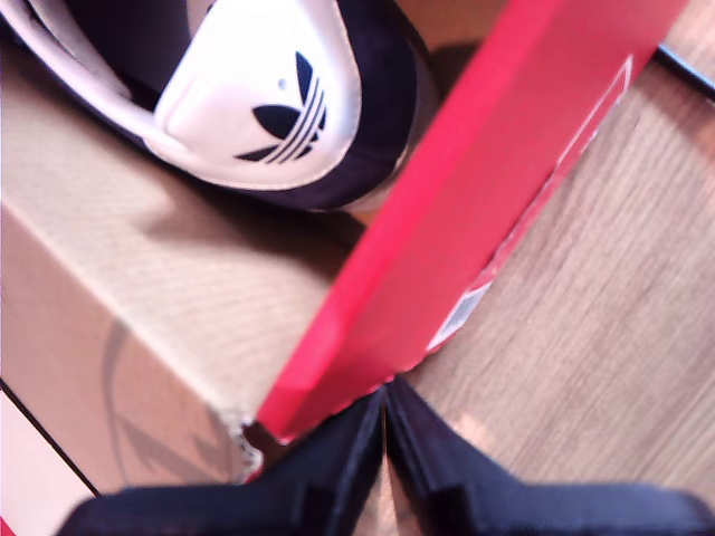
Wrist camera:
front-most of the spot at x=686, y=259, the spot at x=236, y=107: spot at x=236, y=107
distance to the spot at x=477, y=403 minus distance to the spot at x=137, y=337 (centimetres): 9.9
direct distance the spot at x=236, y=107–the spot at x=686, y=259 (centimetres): 13.9
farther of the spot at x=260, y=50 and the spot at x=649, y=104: spot at x=649, y=104
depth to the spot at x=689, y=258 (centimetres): 15.6
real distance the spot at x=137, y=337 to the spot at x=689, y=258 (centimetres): 15.5
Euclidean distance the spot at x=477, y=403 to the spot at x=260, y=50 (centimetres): 13.9
